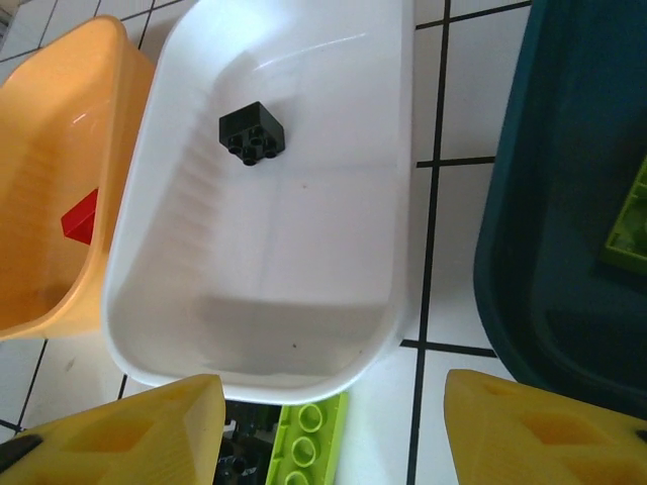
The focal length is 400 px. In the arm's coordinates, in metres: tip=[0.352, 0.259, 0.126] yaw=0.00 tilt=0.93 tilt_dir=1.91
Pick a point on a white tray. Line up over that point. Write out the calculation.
White tray: pixel (259, 275)
Spot straight below the gripper: (431, 400)
Gap right in the image ~ -0.096 m
Gap up in the image ~ 0.074 m
Image right, in the arm's axes = (cos(yaw), sin(yaw)) = (cos(0.00), sin(0.00)) = (1.000, 0.000)
Image up, in the arm's axes = (-sin(yaw), cos(yaw)) = (0.000, 1.000)
Move = gap right * image right + gap up * image up = -0.096 * (1.000, 0.000) + 0.074 * (0.000, 1.000) = (-0.096, 0.074) m
Goal = tip + move = (0.352, 0.259) + (-0.096, 0.074) = (0.256, 0.333) m
Length of the move = sqrt((-0.096)**2 + 0.074**2) = 0.121 m
Lined up already (within 0.02 m)? 0.121 >= 0.02, so no
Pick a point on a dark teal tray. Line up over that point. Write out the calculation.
Dark teal tray: pixel (564, 313)
Spot straight below the gripper: (431, 400)
Gap right in the image ~ 0.062 m
Gap up in the image ~ 0.033 m
Image right, in the arm's axes = (cos(yaw), sin(yaw)) = (cos(0.00), sin(0.00)) = (1.000, 0.000)
Image up, in the arm's axes = (-sin(yaw), cos(yaw)) = (0.000, 1.000)
Move = gap right * image right + gap up * image up = 0.062 * (1.000, 0.000) + 0.033 * (0.000, 1.000) = (0.062, 0.033) m
Goal = tip + move = (0.352, 0.259) + (0.062, 0.033) = (0.414, 0.292) m
Length of the move = sqrt(0.062**2 + 0.033**2) = 0.070 m
Lined up already (within 0.02 m)? 0.070 >= 0.02, so no
